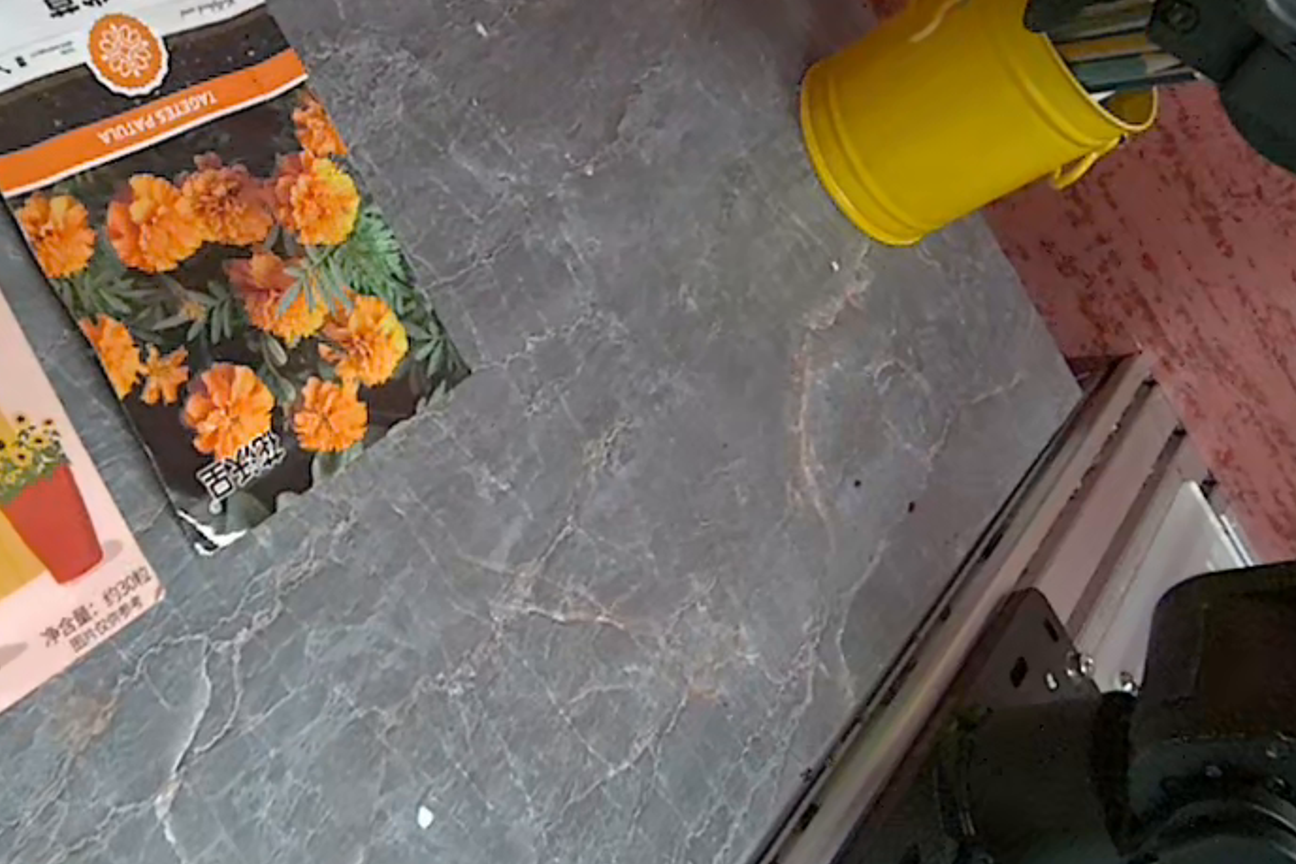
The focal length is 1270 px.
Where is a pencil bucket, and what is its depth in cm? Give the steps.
Pixel: (948, 125)
Edge pixels: (835, 202), (1050, 46)
Size in the image = sqrt((1050 - 835)^2 + (202 - 46)^2) = 266 px
Physical size ≈ 11.1 cm
Depth = focal length * physical size / size in the image = 1270 * 11.1 / 266 = 53.0 cm
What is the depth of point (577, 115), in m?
0.490
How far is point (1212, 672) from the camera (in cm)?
37.7
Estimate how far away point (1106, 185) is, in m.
0.682
